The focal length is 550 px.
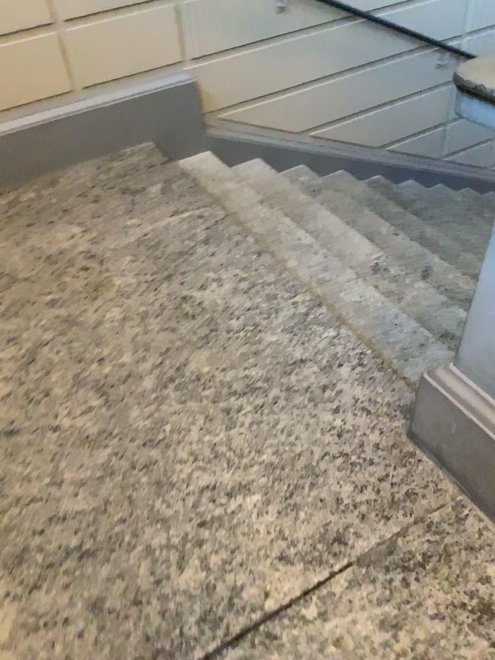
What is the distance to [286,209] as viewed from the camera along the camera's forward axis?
286 cm

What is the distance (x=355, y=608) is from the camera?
1232mm

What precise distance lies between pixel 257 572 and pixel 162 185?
1910 millimetres

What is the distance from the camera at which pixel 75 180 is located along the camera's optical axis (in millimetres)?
2750

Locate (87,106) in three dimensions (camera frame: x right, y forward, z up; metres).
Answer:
(-0.79, 2.73, 1.08)

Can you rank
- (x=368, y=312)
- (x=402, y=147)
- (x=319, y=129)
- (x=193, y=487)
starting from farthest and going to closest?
1. (x=402, y=147)
2. (x=319, y=129)
3. (x=368, y=312)
4. (x=193, y=487)

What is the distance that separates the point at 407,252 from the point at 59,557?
2.23 metres

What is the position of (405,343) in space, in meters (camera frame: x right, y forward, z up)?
(0.58, 2.01, -0.07)

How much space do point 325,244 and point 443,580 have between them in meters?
1.66

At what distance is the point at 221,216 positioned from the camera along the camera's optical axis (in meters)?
2.44

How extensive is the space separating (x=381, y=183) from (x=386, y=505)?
3007 millimetres

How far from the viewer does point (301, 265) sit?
2326 millimetres

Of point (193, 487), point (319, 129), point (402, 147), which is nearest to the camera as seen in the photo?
point (193, 487)

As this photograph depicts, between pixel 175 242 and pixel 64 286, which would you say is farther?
pixel 175 242

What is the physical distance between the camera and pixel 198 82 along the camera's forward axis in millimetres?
2979

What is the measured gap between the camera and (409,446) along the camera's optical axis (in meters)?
1.51

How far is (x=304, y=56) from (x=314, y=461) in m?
2.58

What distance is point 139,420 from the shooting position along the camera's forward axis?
5.44ft

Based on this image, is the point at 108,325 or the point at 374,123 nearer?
the point at 108,325

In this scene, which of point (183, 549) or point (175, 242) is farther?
point (175, 242)

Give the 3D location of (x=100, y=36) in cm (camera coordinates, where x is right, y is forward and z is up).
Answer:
(-69, 262, 137)

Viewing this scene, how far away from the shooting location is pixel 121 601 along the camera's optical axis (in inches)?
50.4

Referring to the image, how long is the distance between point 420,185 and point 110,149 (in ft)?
8.08
